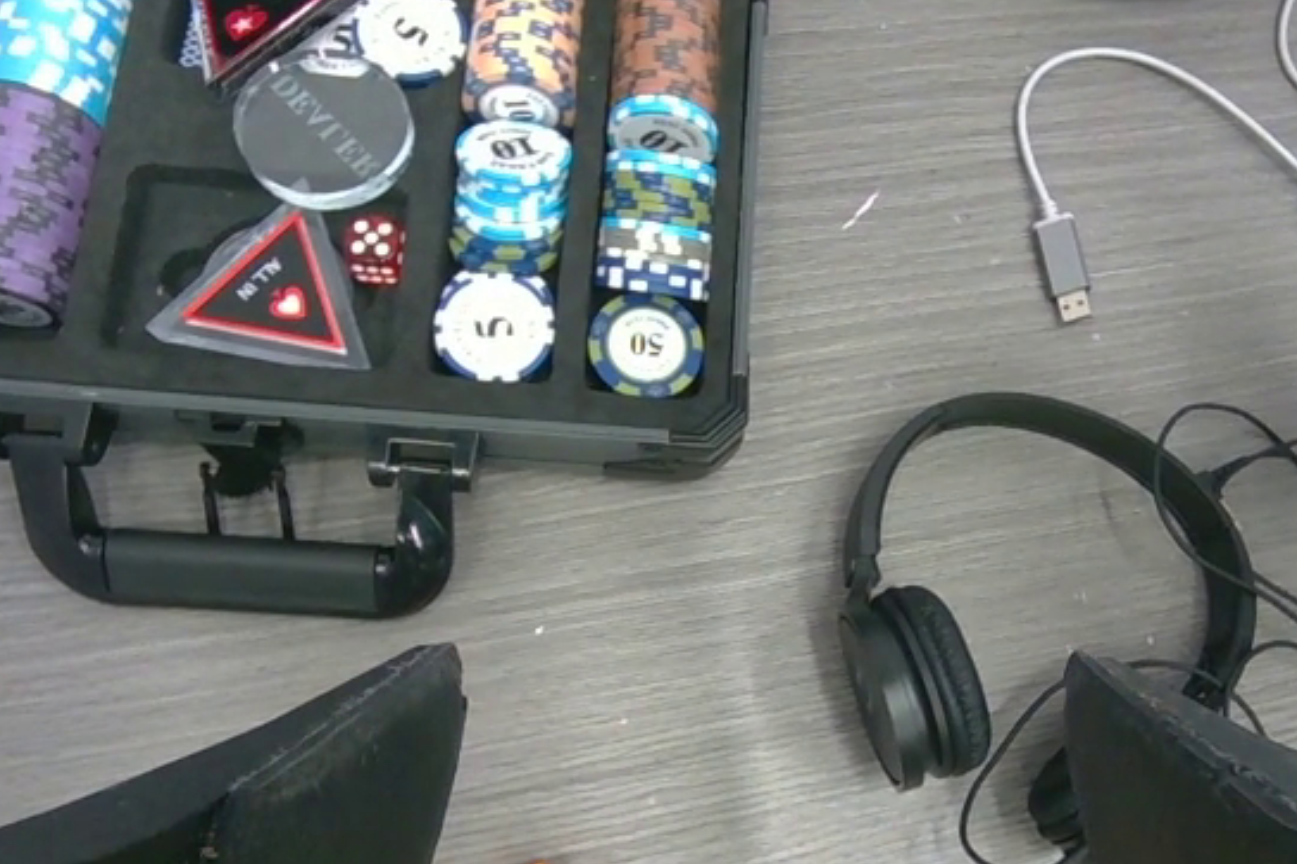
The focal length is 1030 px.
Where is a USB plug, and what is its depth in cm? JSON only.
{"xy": [1062, 258], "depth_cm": 43.6}
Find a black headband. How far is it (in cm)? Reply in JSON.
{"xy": [1084, 427], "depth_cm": 41.6}
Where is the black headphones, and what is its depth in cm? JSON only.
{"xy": [907, 658], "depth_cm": 33.3}
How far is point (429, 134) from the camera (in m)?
0.358
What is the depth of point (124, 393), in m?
0.325
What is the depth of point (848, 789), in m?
0.381
